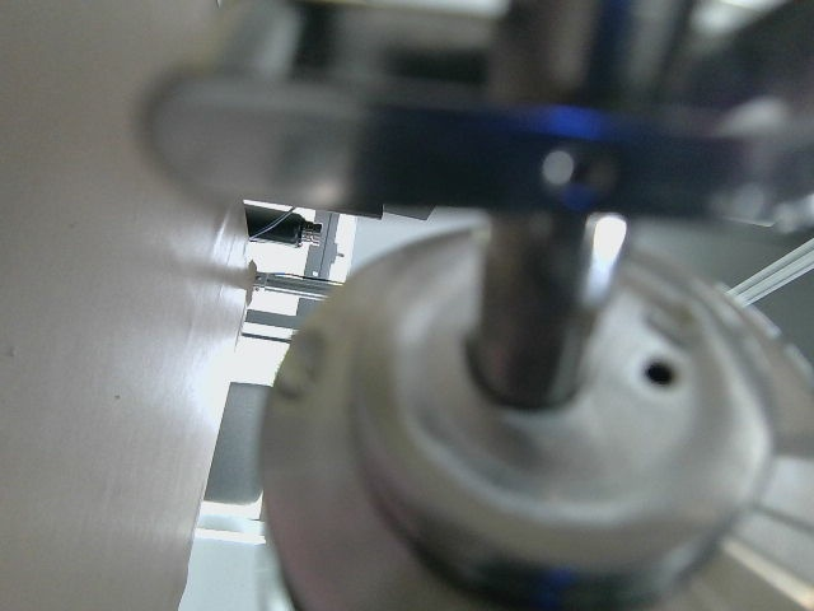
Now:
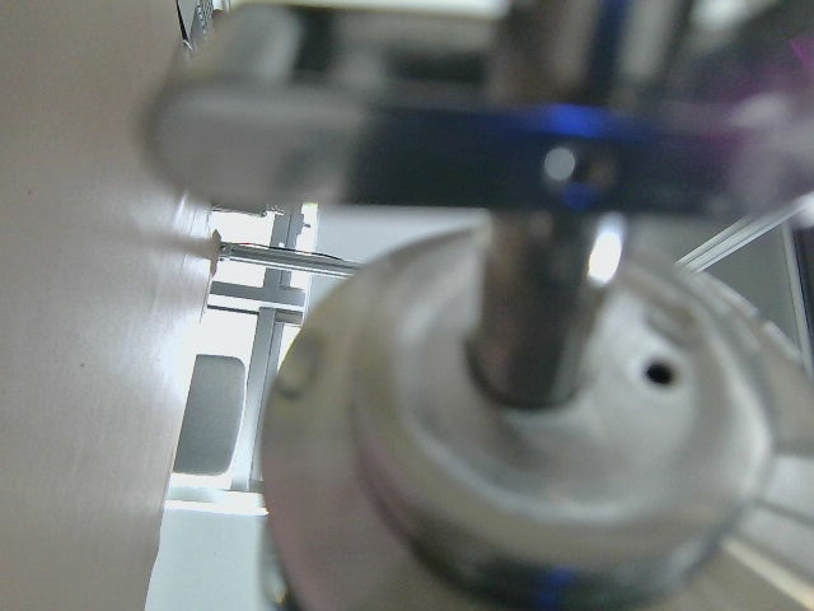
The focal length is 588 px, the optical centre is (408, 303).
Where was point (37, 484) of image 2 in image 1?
[68, 518]
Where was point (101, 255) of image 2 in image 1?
[139, 286]
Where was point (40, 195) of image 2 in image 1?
[81, 228]
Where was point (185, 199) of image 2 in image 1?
[223, 230]
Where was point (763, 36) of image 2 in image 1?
moved
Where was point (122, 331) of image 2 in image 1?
[158, 362]
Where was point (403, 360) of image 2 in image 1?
moved
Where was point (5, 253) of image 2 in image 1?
[45, 287]
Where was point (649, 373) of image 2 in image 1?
moved
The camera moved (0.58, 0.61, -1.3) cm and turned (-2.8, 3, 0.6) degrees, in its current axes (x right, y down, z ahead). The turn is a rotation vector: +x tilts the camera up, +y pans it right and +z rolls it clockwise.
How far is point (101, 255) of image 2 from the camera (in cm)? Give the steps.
Same point in image 1: (139, 286)
Lens distortion: small
Without the rotation = (139, 286) rotated by (2.8, -3, -0.6) degrees = (100, 259)
Disparity in y = 259 - 255 = 4 px, too small to triangulate
Estimated depth: about 54.0 cm
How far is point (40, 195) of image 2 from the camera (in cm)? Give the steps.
Same point in image 1: (81, 228)
Lens distortion: small
Without the rotation = (81, 228) rotated by (2.8, -3, -0.6) degrees = (36, 199)
Disparity in x = 36 - 40 = -4 px, too small to triangulate
Estimated depth: about 40.5 cm
